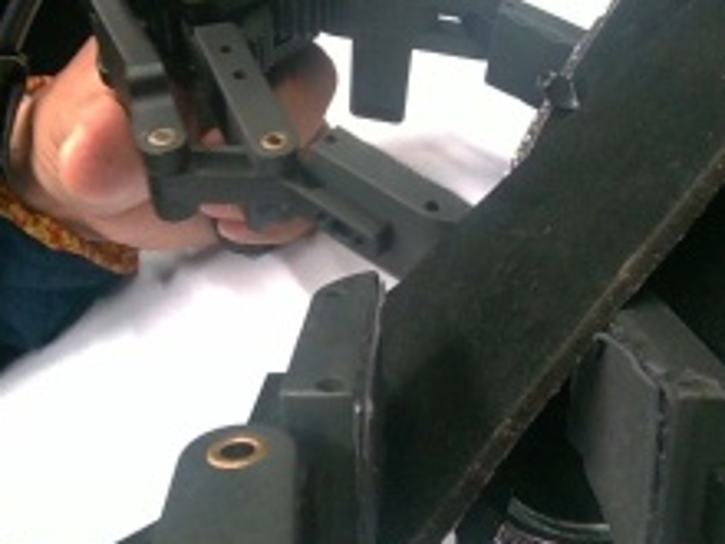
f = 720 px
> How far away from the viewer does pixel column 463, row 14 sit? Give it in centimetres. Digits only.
20.0
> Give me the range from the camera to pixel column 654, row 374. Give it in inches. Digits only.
2.7
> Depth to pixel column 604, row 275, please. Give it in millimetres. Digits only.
84
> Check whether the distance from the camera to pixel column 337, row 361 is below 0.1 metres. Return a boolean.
True
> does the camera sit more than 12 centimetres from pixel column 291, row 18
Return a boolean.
True
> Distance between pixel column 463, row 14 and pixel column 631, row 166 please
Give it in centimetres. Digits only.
11.7
